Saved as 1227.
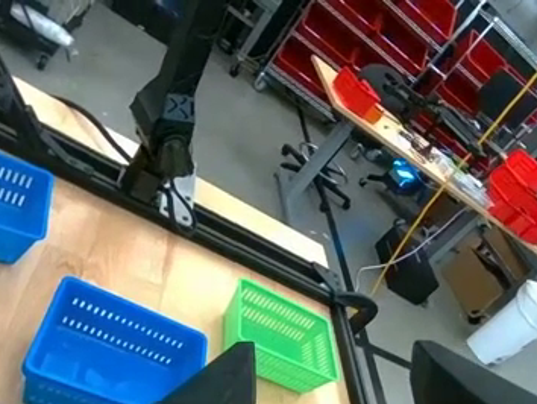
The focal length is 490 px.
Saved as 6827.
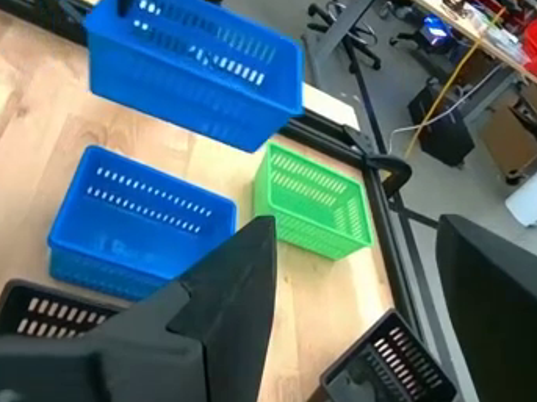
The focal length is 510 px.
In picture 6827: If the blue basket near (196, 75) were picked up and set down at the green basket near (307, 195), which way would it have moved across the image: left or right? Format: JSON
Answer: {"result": "right"}
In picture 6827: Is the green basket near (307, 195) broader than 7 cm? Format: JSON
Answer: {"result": true}
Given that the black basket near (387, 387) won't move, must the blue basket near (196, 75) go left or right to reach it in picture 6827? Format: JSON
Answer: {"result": "right"}
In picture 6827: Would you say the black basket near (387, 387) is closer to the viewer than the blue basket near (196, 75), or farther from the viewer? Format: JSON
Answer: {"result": "farther"}
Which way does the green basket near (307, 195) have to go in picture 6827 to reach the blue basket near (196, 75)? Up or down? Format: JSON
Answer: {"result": "up"}
